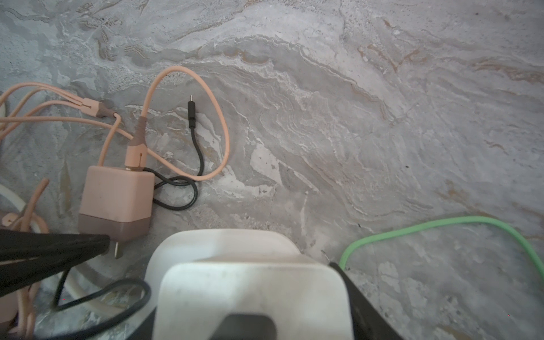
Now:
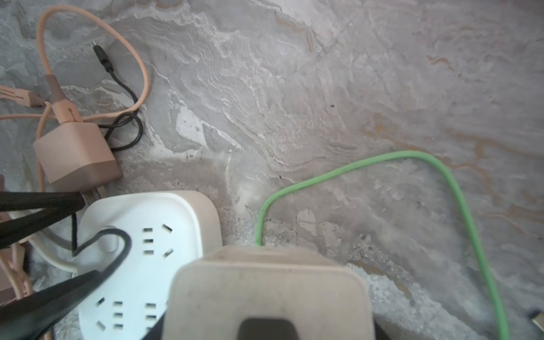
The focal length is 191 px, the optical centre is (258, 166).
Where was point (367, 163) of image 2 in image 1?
[446, 223]
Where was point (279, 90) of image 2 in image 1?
[356, 146]
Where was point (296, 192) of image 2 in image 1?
[376, 243]
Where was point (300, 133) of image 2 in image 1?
[377, 185]
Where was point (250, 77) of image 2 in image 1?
[328, 130]
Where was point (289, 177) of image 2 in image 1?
[368, 226]
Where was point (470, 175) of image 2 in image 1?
[543, 248]
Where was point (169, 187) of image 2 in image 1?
[236, 220]
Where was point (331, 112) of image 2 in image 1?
[406, 172]
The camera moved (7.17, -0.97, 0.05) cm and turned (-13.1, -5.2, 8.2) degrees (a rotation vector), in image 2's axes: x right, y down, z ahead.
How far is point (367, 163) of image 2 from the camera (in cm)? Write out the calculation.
Match in image 1: (446, 223)
Lens distortion: small
With the camera's turn undone = (446, 223) rotated by (13.1, 5.2, -8.2) degrees = (481, 151)
Disparity in x = 481 - 367 = 114 px
Pixels from centre = 481 - 258 = 223 px
Depth = (focal length * move right - pixels from centre * move ahead) / disparity = (191 * 7.17 - 223 * 0.05) / 114 = (1369.47 - 11.15) / 114 = 1358.32 / 114 = 11.9 cm
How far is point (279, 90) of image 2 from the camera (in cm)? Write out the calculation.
Match in image 1: (356, 146)
Lens distortion: small
With the camera's turn undone = (356, 146) rotated by (13.1, 5.2, -8.2) degrees = (378, 80)
Disparity in x = 378 - 279 = 99 px
Pixels from centre = 378 - 258 = 120 px
Depth = (focal length * move right - pixels from centre * move ahead) / disparity = (191 * 7.17 - 120 * 0.05) / 99 = (1369.47 - 6) / 99 = 1363.47 / 99 = 13.8 cm
